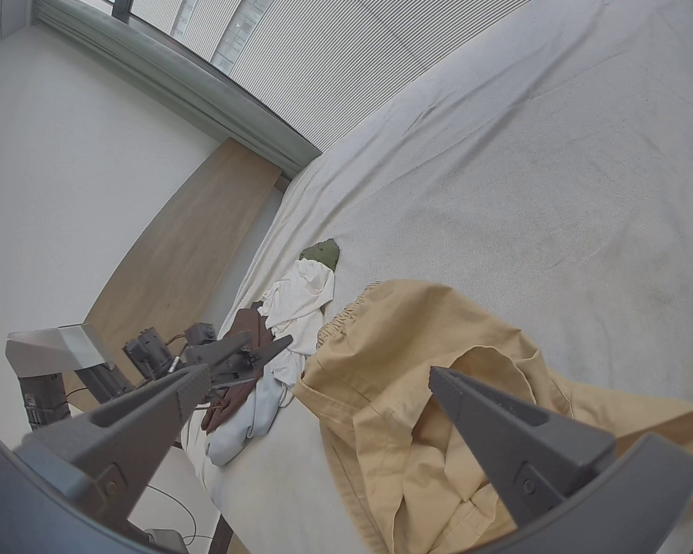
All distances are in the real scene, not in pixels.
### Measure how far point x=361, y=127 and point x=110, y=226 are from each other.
1.179 m

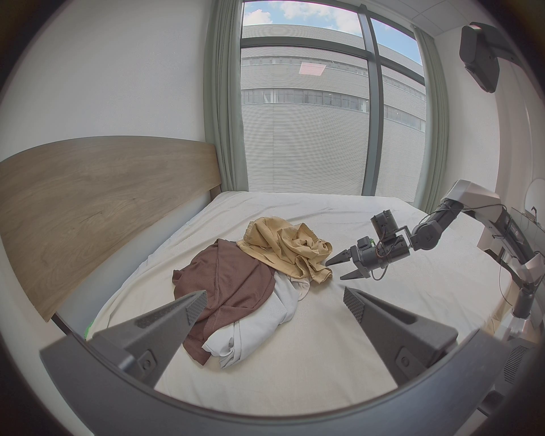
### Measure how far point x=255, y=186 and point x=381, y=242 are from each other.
1.378 m

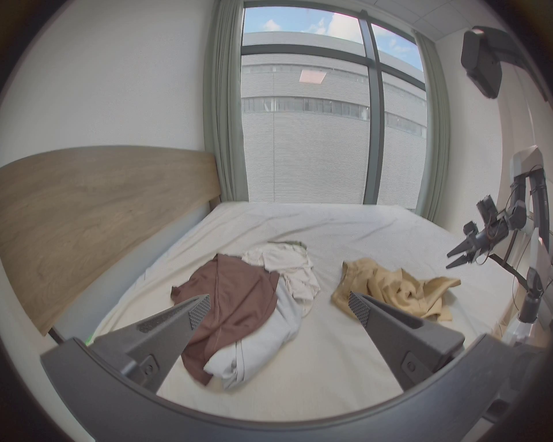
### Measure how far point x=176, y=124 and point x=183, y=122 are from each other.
0.105 m

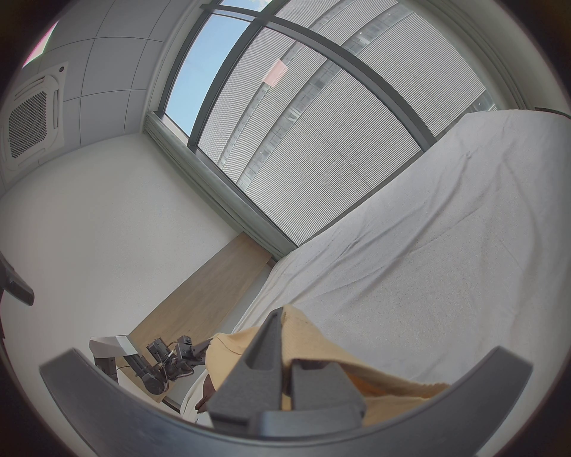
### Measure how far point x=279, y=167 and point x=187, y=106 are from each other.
1.377 m

